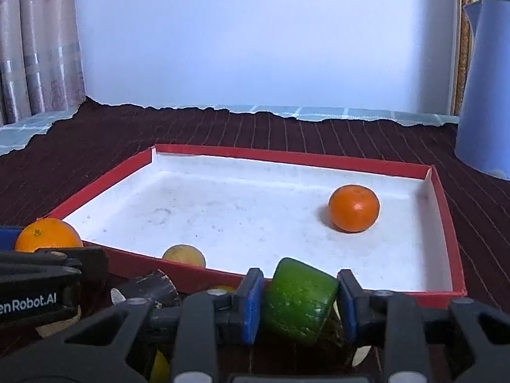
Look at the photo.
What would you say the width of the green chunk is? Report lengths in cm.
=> 2
